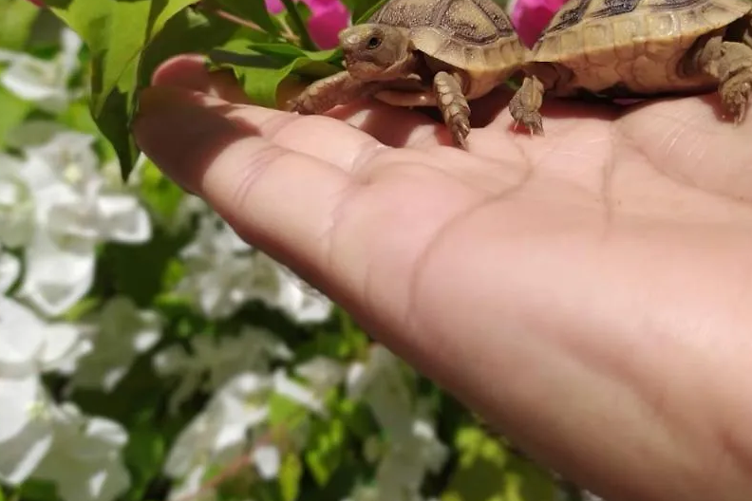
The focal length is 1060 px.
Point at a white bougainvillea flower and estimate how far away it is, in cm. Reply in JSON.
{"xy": [72, 220], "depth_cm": 22.8}
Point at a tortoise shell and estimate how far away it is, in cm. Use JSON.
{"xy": [638, 31], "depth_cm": 22.3}
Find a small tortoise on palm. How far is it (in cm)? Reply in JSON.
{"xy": [672, 41], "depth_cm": 22.5}
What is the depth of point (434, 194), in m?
0.184
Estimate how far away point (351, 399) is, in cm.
26.2
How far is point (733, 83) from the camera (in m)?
0.214
